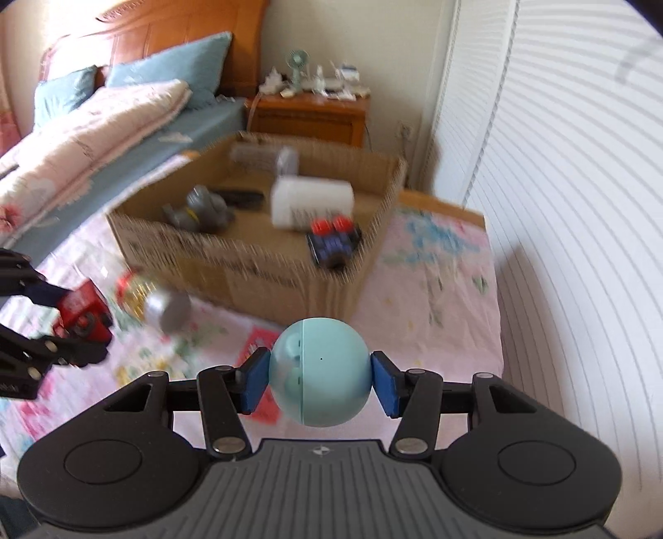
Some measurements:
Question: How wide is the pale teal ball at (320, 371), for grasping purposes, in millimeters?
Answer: Around 43 millimeters across.

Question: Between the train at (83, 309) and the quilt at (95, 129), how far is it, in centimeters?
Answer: I get 85.7 centimeters.

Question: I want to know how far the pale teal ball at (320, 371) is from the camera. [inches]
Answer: That's 4.7 inches.

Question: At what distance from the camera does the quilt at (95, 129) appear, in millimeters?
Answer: Roughly 651 millimeters from the viewpoint.

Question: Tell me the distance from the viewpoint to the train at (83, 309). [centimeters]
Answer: Maybe 16.2 centimeters.

